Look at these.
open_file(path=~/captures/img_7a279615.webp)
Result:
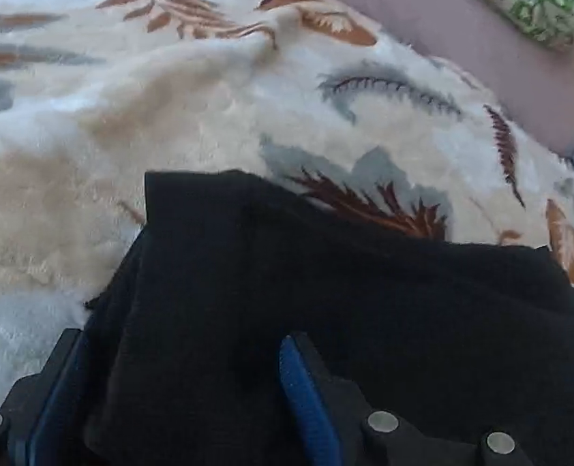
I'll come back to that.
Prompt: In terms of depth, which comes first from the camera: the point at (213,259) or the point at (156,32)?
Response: the point at (213,259)

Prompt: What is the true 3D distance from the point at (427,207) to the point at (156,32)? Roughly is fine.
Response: approximately 20 cm

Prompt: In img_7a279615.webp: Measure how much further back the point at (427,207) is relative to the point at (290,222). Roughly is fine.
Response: approximately 12 cm

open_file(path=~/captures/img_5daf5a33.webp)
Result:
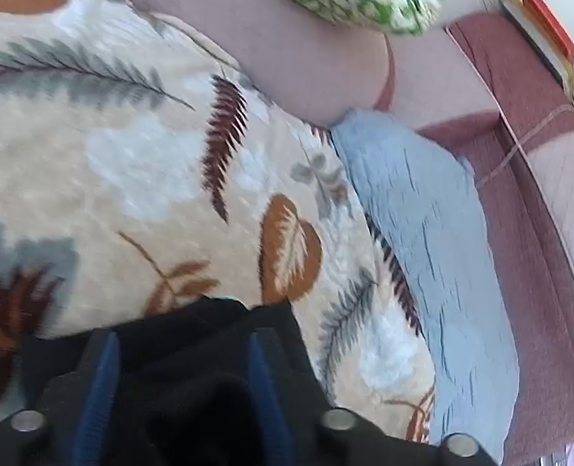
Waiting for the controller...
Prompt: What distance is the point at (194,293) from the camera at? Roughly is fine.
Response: approximately 28 cm

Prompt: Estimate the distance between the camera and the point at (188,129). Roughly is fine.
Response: approximately 36 cm

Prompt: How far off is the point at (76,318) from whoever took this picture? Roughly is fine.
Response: approximately 19 cm

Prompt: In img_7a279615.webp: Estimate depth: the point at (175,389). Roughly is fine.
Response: approximately 10 cm

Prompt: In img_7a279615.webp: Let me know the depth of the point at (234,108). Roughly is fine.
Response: approximately 21 cm

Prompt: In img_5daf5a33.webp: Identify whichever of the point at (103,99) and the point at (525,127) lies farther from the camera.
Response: the point at (525,127)

